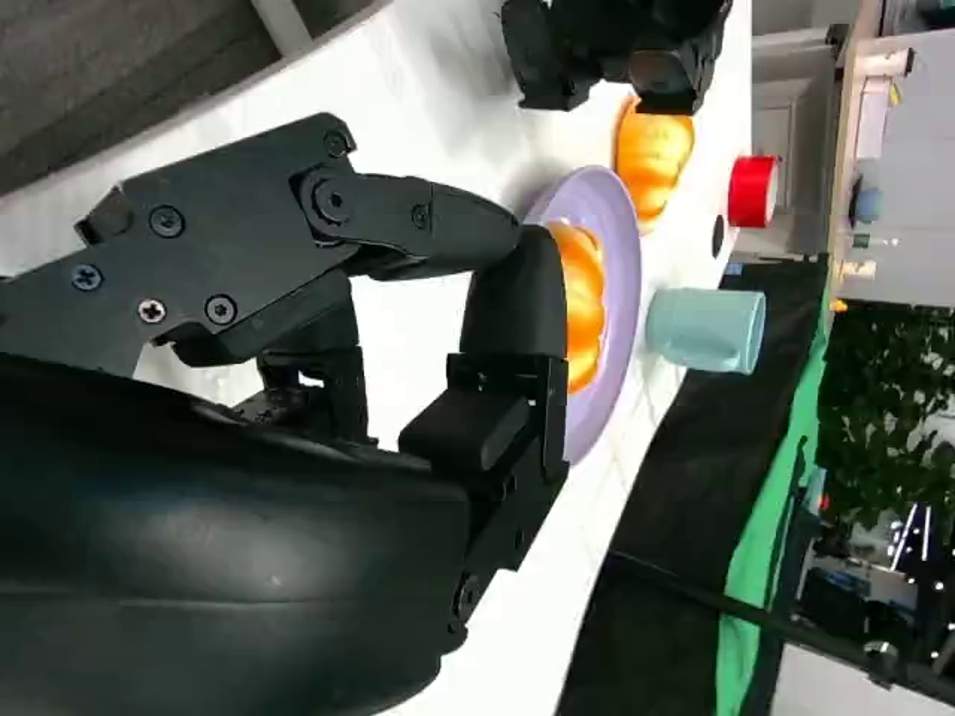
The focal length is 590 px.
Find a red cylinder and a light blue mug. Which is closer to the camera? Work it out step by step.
Red cylinder: pixel (754, 190), depth ≈ 75.0 cm
Light blue mug: pixel (705, 333), depth ≈ 53.1 cm
Depths: 53.1 < 75.0
Closer: light blue mug
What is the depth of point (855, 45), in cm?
162.5
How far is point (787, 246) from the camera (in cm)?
224.5
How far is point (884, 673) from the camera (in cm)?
71.2
